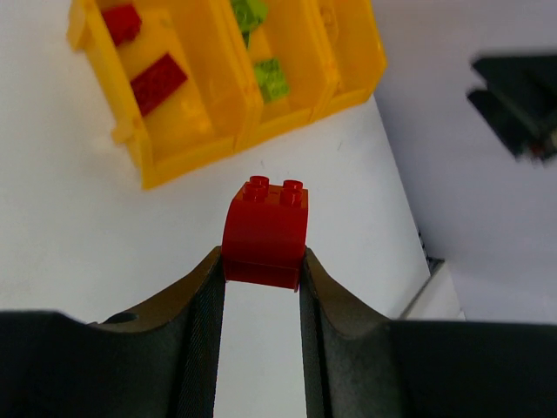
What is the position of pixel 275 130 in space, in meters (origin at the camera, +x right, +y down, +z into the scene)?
(-0.002, -0.096, 0.405)

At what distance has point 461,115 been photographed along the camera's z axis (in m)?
0.522

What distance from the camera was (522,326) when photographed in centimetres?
3.4

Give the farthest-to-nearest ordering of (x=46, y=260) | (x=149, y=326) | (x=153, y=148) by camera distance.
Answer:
(x=153, y=148) > (x=46, y=260) > (x=149, y=326)

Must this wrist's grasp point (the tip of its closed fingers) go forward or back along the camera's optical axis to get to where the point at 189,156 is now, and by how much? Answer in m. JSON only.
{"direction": "forward", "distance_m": 0.182}

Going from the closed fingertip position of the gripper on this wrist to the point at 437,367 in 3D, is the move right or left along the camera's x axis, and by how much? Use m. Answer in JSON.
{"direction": "right", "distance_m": 0.021}

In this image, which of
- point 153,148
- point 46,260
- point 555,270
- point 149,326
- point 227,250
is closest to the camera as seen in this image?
point 149,326

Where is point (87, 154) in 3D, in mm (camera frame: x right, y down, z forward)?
(-177, -53, 315)

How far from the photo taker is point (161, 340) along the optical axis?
6.0 centimetres

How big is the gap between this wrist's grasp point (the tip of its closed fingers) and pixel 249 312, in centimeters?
29.7

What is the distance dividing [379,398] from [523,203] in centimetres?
61.5

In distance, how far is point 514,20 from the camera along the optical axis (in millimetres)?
420

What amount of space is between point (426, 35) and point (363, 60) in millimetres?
112

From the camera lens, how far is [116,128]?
311mm

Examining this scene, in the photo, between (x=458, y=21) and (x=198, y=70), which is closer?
(x=198, y=70)

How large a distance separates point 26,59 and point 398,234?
0.573 metres

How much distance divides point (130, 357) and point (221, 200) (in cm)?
35.5

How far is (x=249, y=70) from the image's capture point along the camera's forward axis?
32.8 cm

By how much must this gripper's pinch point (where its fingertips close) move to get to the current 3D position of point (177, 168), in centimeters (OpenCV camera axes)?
(-9.1, -5.9, 18.4)

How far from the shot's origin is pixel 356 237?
0.549 meters

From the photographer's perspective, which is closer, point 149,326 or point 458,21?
point 149,326

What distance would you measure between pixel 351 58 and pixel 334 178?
17.3 cm

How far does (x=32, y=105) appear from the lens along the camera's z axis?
28.9cm

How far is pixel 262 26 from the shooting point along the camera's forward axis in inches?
16.66

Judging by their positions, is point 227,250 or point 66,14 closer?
point 227,250

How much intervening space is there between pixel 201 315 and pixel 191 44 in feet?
1.105

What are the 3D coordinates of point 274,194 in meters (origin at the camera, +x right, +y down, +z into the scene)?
(-0.001, -0.007, 0.148)
